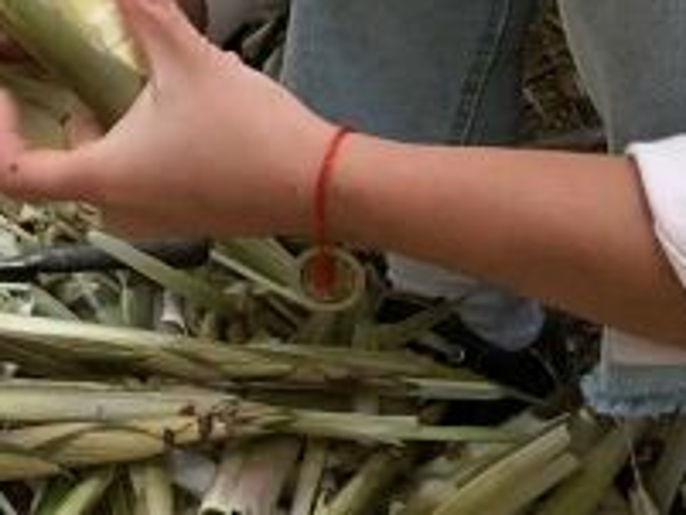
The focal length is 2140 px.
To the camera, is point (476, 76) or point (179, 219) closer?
point (179, 219)

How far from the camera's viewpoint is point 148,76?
4.20 ft

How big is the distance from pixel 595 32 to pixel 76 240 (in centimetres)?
57

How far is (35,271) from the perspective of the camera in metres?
1.56

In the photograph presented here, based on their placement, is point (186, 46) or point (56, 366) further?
point (56, 366)

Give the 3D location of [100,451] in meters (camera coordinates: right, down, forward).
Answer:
(-0.15, 0.12, 1.34)

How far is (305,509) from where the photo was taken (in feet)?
4.53

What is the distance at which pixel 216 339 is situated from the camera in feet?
4.94

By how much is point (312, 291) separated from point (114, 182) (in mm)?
333

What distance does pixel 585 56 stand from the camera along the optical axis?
1264 mm

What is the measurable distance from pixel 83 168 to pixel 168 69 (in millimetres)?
73

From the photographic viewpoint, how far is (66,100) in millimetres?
1337

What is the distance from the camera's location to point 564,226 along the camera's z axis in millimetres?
1113

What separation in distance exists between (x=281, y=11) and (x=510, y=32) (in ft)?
1.01

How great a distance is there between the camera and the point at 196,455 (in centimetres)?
140

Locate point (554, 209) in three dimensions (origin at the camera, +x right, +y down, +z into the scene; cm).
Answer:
(11, -2, 111)

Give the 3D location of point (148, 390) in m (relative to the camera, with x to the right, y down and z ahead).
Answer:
(-0.13, 0.09, 1.40)

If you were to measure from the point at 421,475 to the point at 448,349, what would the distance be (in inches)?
5.0

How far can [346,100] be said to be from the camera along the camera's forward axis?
145 cm

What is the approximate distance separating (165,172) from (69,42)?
0.17m
